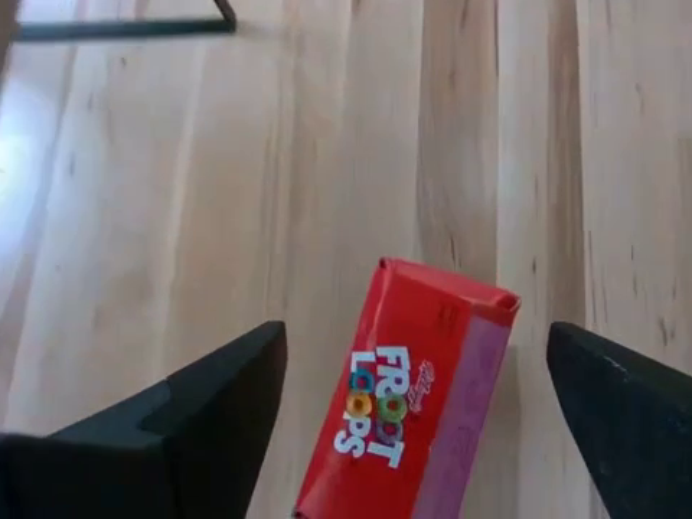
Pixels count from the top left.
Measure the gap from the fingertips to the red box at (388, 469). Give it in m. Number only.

0.031

